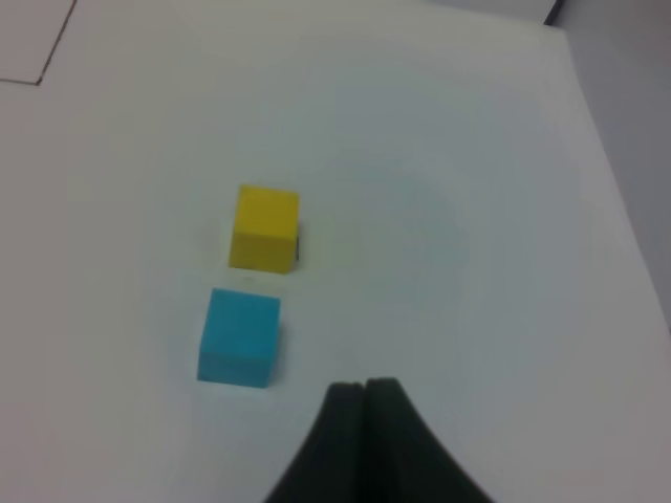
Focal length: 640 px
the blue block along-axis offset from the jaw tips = 20.5 cm
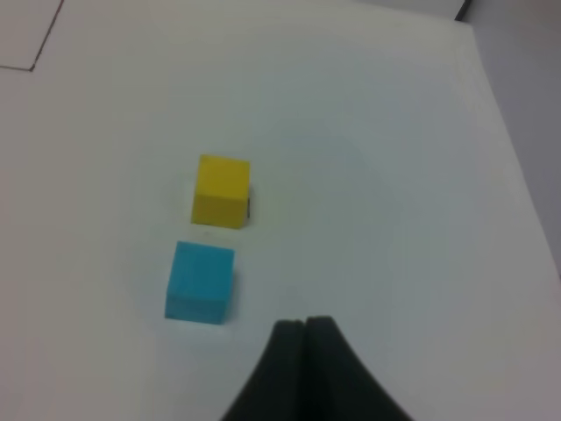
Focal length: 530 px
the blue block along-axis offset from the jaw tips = 20.5 cm
